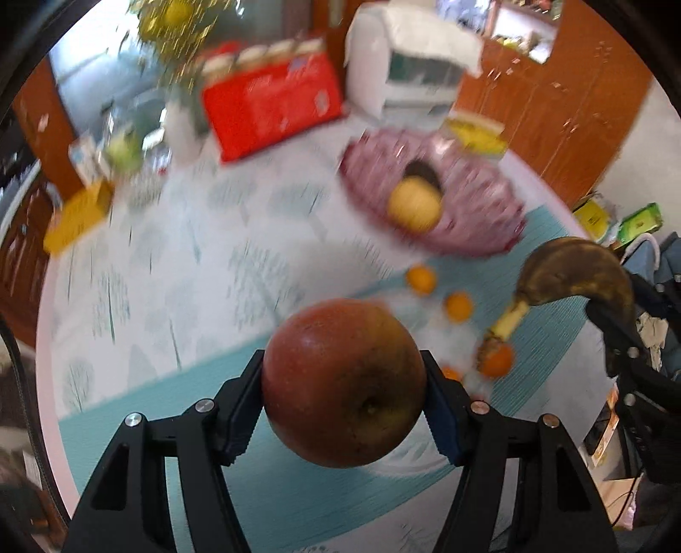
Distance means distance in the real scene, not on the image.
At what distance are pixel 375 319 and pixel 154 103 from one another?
1.890 feet

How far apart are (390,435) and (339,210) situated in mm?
333

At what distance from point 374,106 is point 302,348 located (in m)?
0.567

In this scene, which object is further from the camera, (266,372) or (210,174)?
(210,174)

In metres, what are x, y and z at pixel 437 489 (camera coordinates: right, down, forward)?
(0.104, 0.212, 0.200)

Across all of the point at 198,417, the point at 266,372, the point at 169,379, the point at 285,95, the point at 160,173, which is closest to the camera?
the point at 198,417

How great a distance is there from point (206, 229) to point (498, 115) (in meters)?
2.160

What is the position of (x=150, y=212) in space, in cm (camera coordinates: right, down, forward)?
(-33.1, -13.4, 35.9)

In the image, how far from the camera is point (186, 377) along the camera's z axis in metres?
0.244

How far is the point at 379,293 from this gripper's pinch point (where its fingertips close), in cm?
18.6

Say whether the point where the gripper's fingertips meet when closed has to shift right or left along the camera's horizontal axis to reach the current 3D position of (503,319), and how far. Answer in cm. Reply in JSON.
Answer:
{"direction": "right", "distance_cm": 8.9}

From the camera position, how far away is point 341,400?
0.244 feet

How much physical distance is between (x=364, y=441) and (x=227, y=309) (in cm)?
25.4

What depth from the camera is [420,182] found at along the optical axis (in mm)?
313

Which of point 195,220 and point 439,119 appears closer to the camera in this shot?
point 195,220

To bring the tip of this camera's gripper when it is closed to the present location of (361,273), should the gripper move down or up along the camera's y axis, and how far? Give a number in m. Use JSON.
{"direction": "up", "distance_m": 0.053}

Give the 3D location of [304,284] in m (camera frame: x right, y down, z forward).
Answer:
(-0.040, -0.004, 0.308)

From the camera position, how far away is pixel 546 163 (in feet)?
4.063

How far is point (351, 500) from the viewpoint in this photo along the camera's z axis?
195 mm

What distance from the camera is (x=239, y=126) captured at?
0.362 metres

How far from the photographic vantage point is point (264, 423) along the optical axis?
0.757 feet

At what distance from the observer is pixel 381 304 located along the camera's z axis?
30.1 cm

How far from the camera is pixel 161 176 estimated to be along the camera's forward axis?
0.408 meters

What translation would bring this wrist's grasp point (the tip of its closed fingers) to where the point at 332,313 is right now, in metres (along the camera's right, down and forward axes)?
(-0.002, -0.026, -0.043)

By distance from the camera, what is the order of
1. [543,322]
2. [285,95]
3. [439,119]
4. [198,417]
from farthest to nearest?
[439,119] > [285,95] > [543,322] > [198,417]

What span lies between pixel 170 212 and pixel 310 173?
0.248 meters

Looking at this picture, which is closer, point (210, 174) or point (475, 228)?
point (475, 228)
